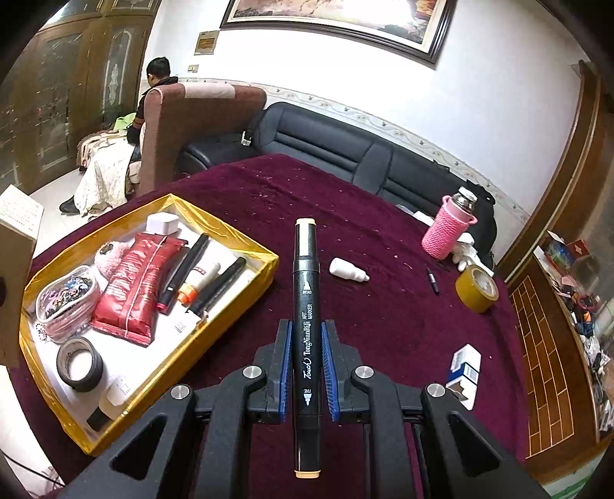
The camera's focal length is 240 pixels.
**Question:** depth from camera for the blue-and-white carton
In centimeters, please.
**Answer:** About 25.9 centimeters

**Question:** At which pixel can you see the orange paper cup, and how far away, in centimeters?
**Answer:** No orange paper cup visible

**Question:** Where in the image can you see the pink knitted sleeve?
**Answer:** (447, 230)

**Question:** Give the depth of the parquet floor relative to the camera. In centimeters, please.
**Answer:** No parquet floor visible

**Question:** Point to a small white dropper bottle.
**Answer:** (347, 268)

**Question:** What is the direct line distance between the spot at pixel (209, 134) and the brown tape roll at (475, 287), in centimeters?
**Answer:** About 164.3 centimeters

